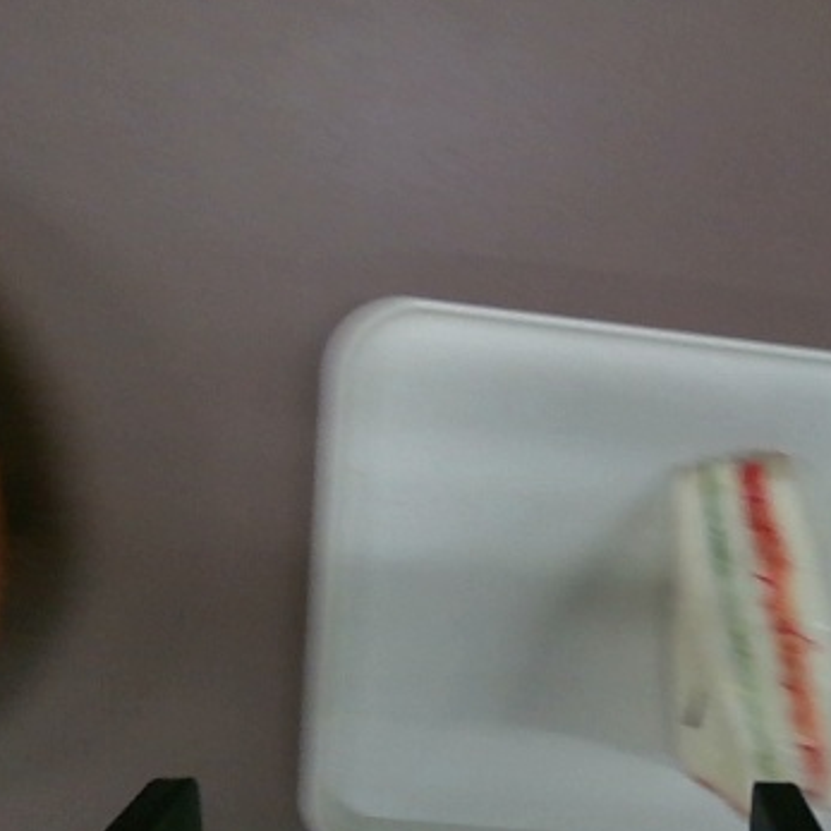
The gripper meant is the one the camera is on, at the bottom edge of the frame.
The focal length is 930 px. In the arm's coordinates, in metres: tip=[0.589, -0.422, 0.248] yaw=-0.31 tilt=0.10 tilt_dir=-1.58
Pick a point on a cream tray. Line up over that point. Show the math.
Cream tray: at (477, 530)
Spot straight below the gripper: (503, 470)
Offset right in the picture ≈ -0.012 m
Offset up in the picture ≈ -0.026 m
Picture right, in the arm's axes = (cos(yaw), sin(yaw)) = (cos(-0.31), sin(-0.31)) = (0.952, -0.305)
Picture up, in the arm's axes = (-sin(yaw), cos(yaw)) = (0.305, 0.952)
Move = offset right × picture right + offset up × picture up = -0.012 × (0.952, -0.305) + (-0.026) × (0.305, 0.952) = (-0.019, -0.021) m
New position = tip + move = (0.589, -0.422) + (-0.019, -0.021) = (0.570, -0.443) m
Length of the move = √((-0.019)² + (-0.021)²) = 0.028 m
Already lined up (within 0.02 m)? 0.028 ≥ 0.02, so no
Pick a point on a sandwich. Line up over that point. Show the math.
Sandwich: at (750, 638)
Spot straight below the gripper: (503, 470)
Offset right in the picture ≈ 0.092 m
Offset up in the picture ≈ -0.048 m
Picture right, in the arm's axes = (cos(yaw), sin(yaw)) = (cos(-0.31), sin(-0.31)) = (0.952, -0.305)
Picture up, in the arm's axes = (-sin(yaw), cos(yaw)) = (0.305, 0.952)
Move = offset right × picture right + offset up × picture up = 0.092 × (0.952, -0.305) + (-0.048) × (0.305, 0.952) = (0.073, -0.074) m
New position = tip + move = (0.589, -0.422) + (0.073, -0.074) = (0.662, -0.496) m
Length of the move = √(0.073² + (-0.074)²) = 0.104 m
Already lined up (within 0.02 m)? 0.104 ≥ 0.02, so no
